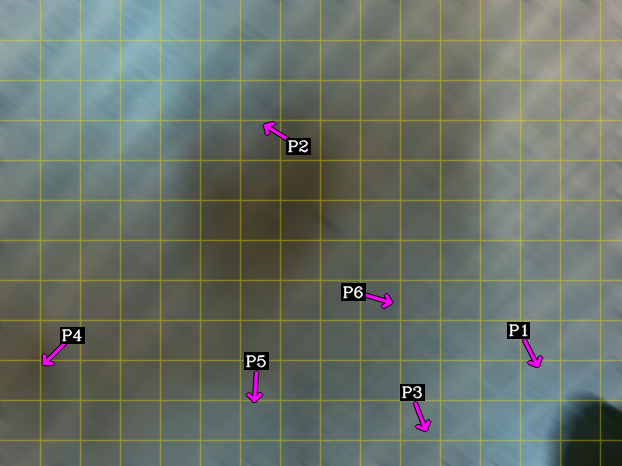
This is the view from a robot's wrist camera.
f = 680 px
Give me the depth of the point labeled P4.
14.8 cm.
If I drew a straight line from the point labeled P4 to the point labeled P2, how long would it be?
Best guess: 7.2 cm.
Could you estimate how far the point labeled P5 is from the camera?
The camera is 15.4 cm from the point labeled P5.
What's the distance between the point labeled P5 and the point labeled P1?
The distance is about 6.4 cm.
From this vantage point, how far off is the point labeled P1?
The camera is 16.0 cm from the point labeled P1.
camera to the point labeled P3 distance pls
Approximately 16.0 cm.
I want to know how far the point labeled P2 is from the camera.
Maybe 14.4 cm.
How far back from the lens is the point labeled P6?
Around 15.4 cm.
